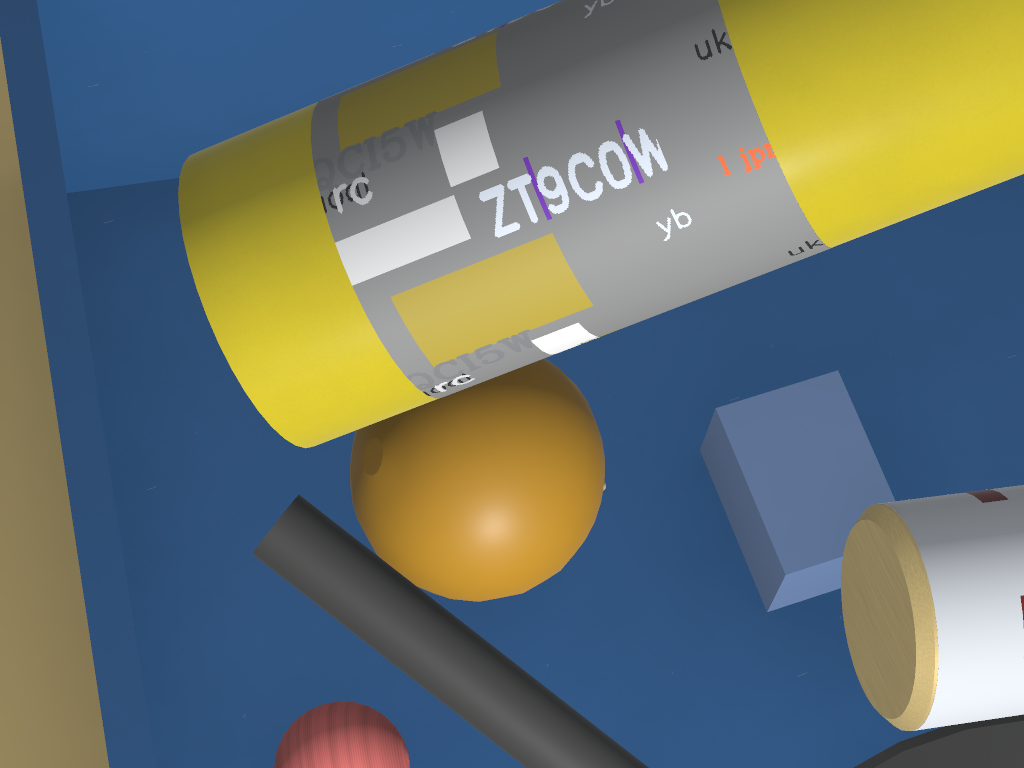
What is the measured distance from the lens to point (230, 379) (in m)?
0.923

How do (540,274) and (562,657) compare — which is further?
(562,657)

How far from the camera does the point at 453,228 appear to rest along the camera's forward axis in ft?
2.458

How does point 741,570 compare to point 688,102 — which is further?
point 741,570

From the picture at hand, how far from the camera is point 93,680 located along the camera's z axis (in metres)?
0.882

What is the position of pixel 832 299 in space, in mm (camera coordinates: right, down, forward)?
(105, -28, 952)

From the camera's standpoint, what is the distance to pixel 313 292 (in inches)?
29.90

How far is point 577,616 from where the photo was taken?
90.0cm

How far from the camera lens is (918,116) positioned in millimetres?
726

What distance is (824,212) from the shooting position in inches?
29.31

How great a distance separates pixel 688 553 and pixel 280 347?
7.76 inches

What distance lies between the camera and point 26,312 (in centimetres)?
92.9

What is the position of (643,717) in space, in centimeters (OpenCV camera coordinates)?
(4.0, 10.2, 88.9)

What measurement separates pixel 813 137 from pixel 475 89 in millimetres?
90

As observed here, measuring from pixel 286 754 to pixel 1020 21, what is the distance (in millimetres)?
303

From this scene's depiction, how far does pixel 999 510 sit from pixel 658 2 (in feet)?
0.617

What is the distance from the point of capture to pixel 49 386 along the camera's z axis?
0.920 metres

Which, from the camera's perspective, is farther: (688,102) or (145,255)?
(145,255)

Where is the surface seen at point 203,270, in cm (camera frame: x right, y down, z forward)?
(-8.1, -3.0, 76.6)

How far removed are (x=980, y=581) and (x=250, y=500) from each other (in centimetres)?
23.3

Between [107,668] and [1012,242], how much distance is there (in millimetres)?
387
